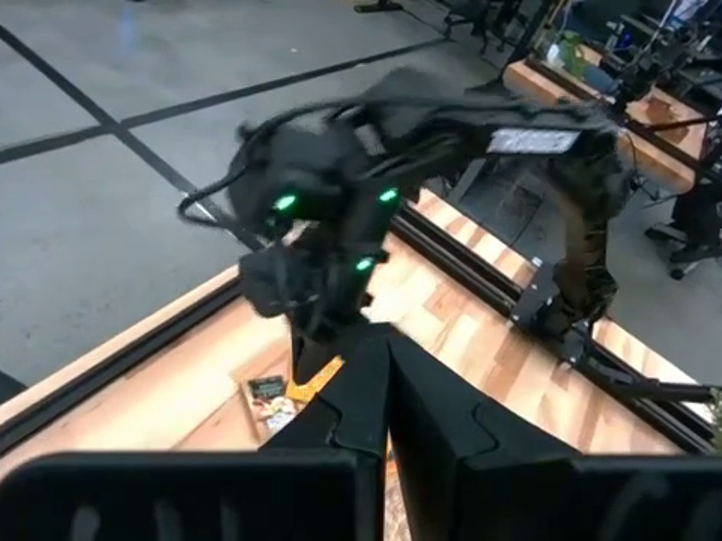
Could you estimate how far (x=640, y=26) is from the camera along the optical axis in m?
2.810

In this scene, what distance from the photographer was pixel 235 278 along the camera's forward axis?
639mm

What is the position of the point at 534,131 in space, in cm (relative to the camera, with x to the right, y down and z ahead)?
(13.4, -10.8, 38.1)

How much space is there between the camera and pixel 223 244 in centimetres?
187.0

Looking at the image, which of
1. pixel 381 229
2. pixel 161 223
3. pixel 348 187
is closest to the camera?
pixel 348 187

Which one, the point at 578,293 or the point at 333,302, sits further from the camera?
the point at 578,293

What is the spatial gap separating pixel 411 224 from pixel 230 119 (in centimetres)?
188.7

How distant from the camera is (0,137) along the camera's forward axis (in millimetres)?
1814

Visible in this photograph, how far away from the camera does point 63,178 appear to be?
70.64 inches

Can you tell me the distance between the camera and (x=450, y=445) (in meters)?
0.062

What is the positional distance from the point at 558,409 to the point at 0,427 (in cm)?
67.6

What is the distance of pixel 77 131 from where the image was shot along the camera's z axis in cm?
199.4

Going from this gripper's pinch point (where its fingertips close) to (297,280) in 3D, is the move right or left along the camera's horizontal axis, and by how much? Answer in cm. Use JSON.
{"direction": "left", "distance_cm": 5.3}

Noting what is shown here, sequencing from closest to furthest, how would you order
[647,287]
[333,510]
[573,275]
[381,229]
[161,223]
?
[333,510] < [381,229] < [573,275] < [161,223] < [647,287]

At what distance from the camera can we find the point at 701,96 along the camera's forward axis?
246.3 cm

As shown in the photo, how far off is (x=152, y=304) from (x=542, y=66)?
1.699 metres

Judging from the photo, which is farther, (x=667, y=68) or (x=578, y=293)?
(x=667, y=68)

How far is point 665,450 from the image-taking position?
2.405 ft

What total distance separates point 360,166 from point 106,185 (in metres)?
1.832

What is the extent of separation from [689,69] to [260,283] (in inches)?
114.37

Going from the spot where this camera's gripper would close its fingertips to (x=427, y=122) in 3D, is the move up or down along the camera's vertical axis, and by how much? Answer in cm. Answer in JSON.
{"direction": "up", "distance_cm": 11.8}

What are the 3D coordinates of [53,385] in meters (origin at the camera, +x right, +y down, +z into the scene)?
(-0.303, 0.113, 0.464)

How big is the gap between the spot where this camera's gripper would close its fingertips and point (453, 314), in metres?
0.677

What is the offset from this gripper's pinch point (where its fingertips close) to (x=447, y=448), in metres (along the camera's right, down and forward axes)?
(0.005, 0.003, -0.047)

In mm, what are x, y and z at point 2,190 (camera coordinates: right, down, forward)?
(-1261, -283, 1654)

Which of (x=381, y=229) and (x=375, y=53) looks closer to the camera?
(x=381, y=229)

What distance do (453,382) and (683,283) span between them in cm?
343.5
